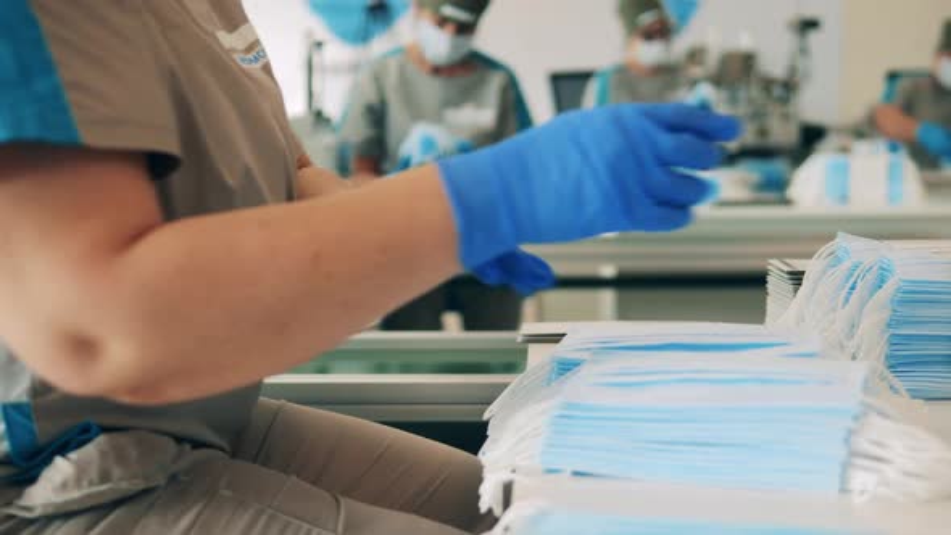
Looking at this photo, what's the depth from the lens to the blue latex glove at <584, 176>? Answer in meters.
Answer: 0.869
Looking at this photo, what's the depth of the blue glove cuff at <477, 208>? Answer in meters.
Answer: 0.845
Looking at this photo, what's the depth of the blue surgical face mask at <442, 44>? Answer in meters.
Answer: 3.503
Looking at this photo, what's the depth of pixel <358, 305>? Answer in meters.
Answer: 0.848
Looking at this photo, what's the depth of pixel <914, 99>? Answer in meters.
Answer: 4.758
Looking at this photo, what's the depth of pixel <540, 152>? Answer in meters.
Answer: 0.874
